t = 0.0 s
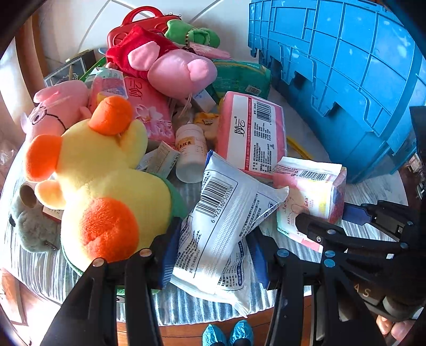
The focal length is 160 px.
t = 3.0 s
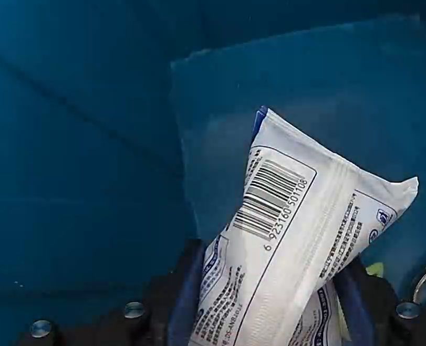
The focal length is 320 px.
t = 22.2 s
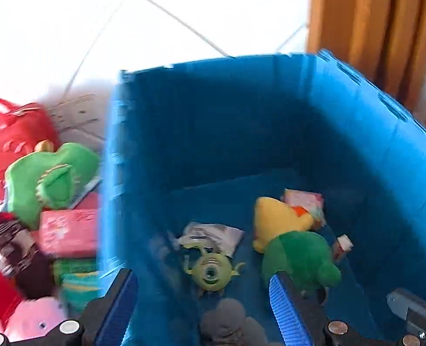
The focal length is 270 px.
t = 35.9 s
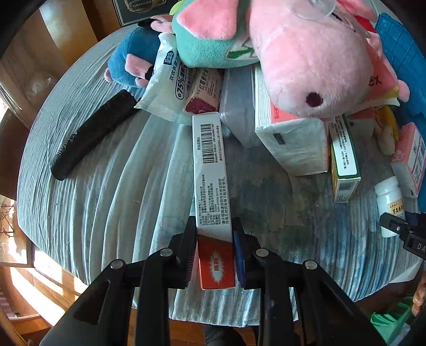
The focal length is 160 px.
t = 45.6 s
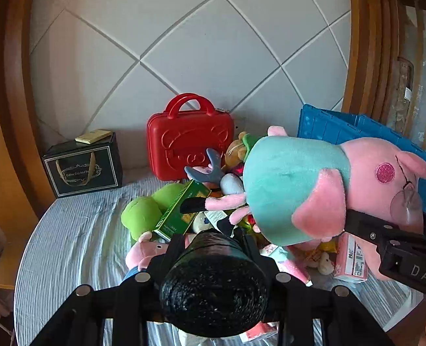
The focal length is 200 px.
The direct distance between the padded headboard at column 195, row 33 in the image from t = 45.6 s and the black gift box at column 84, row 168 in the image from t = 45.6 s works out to 609 millimeters.
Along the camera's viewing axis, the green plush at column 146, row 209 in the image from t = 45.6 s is 437 millimeters out.
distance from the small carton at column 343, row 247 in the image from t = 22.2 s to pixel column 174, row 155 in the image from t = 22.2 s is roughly 360 millimeters
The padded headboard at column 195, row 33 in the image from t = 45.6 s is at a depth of 597 millimeters.
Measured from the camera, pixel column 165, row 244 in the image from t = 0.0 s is 85 millimeters away.
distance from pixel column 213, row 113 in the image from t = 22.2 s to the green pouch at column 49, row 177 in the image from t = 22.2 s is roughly 335 millimeters
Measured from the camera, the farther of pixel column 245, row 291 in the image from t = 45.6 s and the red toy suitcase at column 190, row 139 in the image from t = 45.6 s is the red toy suitcase at column 190, row 139 in the image from t = 45.6 s.
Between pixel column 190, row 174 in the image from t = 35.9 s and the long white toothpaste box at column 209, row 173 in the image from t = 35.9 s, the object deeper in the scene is pixel column 190, row 174 in the image from t = 35.9 s.
